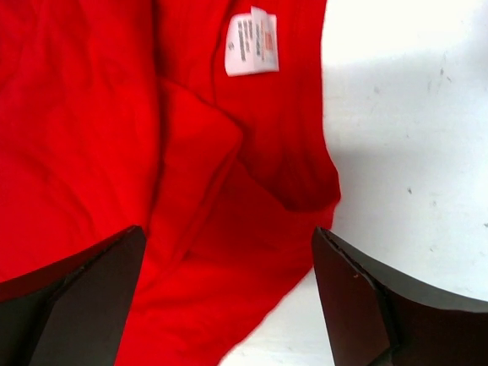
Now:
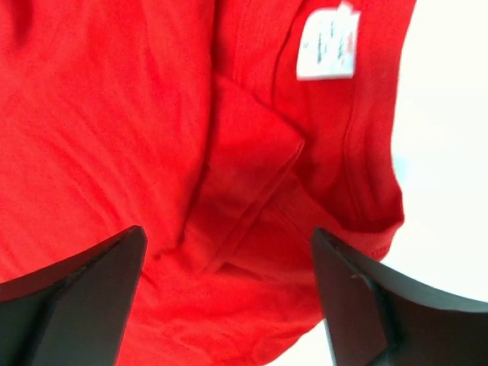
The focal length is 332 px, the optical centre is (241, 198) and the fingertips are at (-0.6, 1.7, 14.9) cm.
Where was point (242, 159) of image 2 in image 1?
[192, 154]
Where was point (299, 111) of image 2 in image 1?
[237, 106]
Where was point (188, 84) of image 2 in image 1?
[137, 88]
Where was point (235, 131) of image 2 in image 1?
[183, 129]
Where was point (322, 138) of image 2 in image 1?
[260, 129]
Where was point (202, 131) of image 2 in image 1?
[153, 130]
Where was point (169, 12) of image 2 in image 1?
[111, 24]
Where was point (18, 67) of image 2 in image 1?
out of view
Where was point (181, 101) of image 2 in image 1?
[132, 105]
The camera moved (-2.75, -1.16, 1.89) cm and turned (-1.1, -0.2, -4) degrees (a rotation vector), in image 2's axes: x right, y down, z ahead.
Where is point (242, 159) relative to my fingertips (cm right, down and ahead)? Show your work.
Same point in image 1: (192, 154)
Lens distortion: small
Without the rotation = (192, 154) rotated by (1.1, 0.2, 4) degrees = (196, 144)
Shift in x = 196 - 242 = -46 px
Pixels from centre = 196 - 241 = -45 px
Depth = (focal length × move right - pixels from centre × move ahead) / shift = (332 × (-2.75) - (-45) × 1.89) / (-46) = (-913 - (-85.05)) / (-46) = -827.95 / (-46) = 18.0 cm
Right of the camera = (x - centre x) × depth / focal length = (242 - 241) × 18.0 / 332 = 0.1 cm
Down from the camera = (y - centre y) × depth / focal length = (159 - 198) × 18.0 / 332 = -2.1 cm
From the fingertips = (right, down, depth) - fingertips = (0.1, -2.1, 18.0) - (-0.6, 1.7, 14.9) = (0.7, -3.8, 3.1) cm
Between the fingers? no
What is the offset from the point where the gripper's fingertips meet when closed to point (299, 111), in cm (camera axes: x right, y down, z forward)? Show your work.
Same point in image 1: (237, 106)
Lens distortion: small
Without the rotation = (237, 106) rotated by (1.1, 0.2, 4) degrees = (245, 99)
Shift in x = 245 - 299 = -54 px
Pixels from centre = 245 - 241 = 4 px
Depth = (focal length × move right - pixels from centre × move ahead) / shift = (332 × (-2.75) - 4 × 1.89) / (-54) = (-913 - 7.56) / (-54) = -920.56 / (-54) = 17.0 cm
Right of the camera = (x - centre x) × depth / focal length = (299 - 241) × 17.0 / 332 = 3.0 cm
Down from the camera = (y - centre y) × depth / focal length = (111 - 198) × 17.0 / 332 = -4.5 cm
From the fingertips = (right, down, depth) - fingertips = (3.0, -4.5, 17.0) - (-0.6, 1.7, 14.9) = (3.6, -6.2, 2.1) cm
Between the fingers? no
